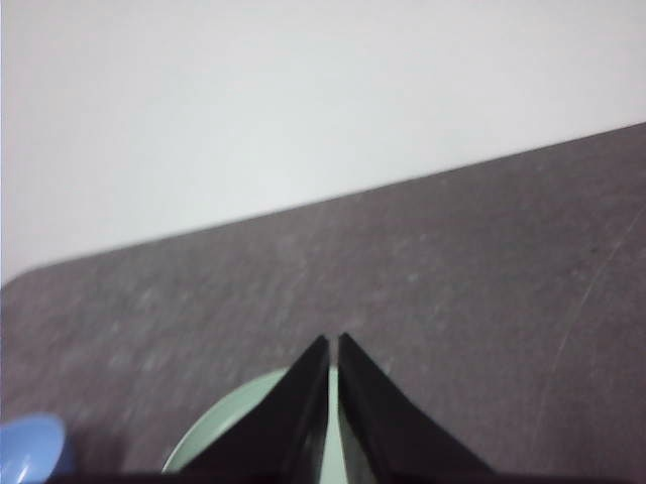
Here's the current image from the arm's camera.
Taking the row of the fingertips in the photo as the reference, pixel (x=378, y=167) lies above it.
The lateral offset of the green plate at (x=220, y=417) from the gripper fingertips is 99mm left.
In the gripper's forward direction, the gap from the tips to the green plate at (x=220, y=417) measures 220mm.
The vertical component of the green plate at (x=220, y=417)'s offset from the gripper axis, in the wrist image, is 224mm down.
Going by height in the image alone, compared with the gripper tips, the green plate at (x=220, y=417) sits lower.
